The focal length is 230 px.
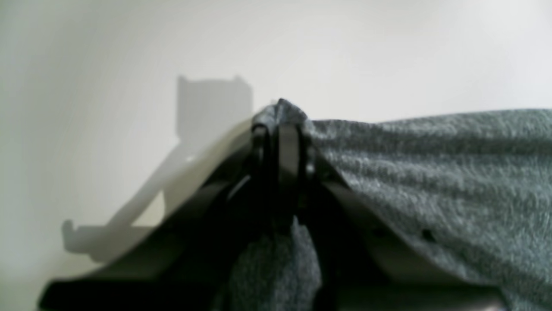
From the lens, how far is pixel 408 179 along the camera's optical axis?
0.432 feet

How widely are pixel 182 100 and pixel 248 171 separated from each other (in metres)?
0.067

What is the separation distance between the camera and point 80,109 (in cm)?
12.8

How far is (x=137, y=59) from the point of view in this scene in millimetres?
130

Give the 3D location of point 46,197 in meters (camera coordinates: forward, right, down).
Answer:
(0.124, -0.126, 0.021)

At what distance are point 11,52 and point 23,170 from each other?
2.79 inches

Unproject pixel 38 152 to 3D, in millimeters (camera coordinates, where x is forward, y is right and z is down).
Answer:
(127, -133, -3)

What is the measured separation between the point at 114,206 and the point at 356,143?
0.133m

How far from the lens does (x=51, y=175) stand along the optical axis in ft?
0.410

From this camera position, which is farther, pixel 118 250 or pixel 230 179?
pixel 118 250

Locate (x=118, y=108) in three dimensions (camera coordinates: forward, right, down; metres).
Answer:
(0.127, -0.089, -0.027)

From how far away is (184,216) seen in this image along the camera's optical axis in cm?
6.7

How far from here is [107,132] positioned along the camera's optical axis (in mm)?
126

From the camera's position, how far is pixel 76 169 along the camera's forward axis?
12.5 centimetres

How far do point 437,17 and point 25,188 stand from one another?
0.839 ft

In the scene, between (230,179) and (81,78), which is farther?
(81,78)

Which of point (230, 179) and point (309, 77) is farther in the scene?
point (309, 77)

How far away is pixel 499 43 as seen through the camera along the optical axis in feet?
0.452

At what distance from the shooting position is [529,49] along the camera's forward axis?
0.449 ft

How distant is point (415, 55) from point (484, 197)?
0.092m

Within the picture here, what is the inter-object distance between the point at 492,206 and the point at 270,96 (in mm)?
142
